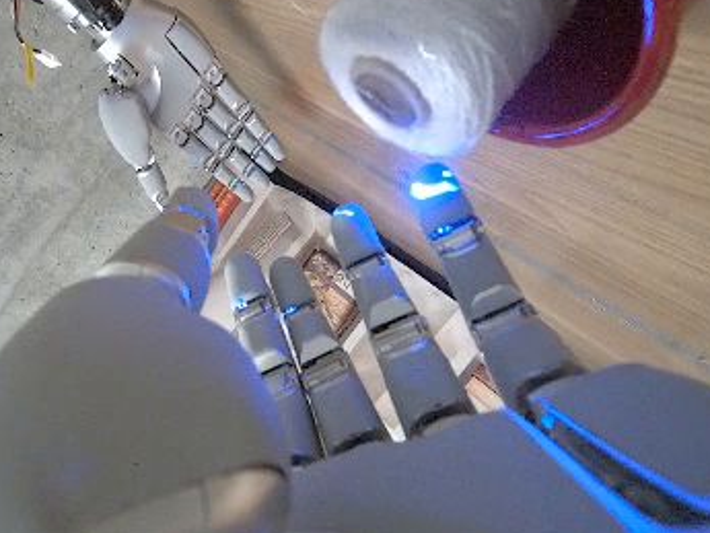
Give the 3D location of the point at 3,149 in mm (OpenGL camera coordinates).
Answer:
(-629, 200, -728)

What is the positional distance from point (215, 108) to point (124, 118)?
8.8 centimetres

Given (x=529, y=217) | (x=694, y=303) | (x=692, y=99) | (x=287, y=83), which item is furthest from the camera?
(x=287, y=83)

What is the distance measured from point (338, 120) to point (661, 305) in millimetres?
314

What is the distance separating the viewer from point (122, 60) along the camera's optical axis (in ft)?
1.284

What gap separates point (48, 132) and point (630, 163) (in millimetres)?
881

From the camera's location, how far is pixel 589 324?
473 mm

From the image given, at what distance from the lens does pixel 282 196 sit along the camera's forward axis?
877mm

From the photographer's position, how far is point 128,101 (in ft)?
1.320

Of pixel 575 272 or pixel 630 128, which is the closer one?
pixel 630 128

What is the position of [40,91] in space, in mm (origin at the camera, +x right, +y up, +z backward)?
(-555, 289, -741)

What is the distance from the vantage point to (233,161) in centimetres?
48.4

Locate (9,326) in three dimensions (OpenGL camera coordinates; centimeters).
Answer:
(-76.8, -11.5, -86.7)

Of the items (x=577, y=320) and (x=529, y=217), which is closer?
(x=529, y=217)

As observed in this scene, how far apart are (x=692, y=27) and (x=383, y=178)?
1.195 feet

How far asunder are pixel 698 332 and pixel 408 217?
304 mm

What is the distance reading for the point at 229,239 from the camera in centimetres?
88.3

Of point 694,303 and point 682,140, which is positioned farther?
point 694,303

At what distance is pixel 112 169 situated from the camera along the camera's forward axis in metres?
0.903

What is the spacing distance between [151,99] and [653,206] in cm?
38.6

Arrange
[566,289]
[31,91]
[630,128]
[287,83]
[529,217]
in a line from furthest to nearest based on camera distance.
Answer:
[31,91], [287,83], [566,289], [529,217], [630,128]

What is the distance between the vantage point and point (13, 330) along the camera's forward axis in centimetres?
87.8

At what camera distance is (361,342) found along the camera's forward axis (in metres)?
0.708
